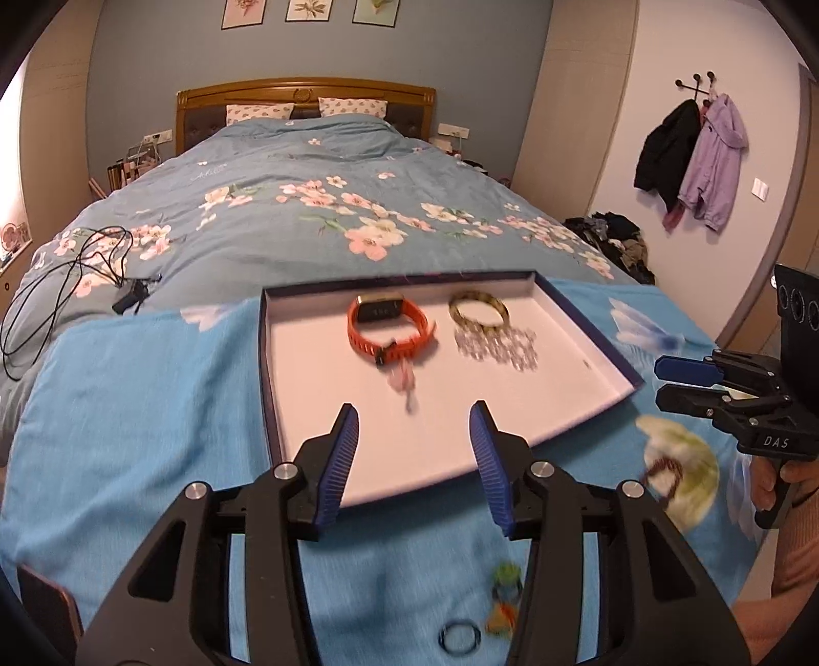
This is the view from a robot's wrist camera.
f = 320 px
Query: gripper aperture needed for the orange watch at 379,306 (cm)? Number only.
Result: 6.8
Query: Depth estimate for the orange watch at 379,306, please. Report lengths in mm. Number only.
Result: 266
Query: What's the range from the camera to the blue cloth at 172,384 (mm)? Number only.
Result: 181
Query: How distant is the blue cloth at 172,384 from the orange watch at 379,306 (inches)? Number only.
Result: 7.2
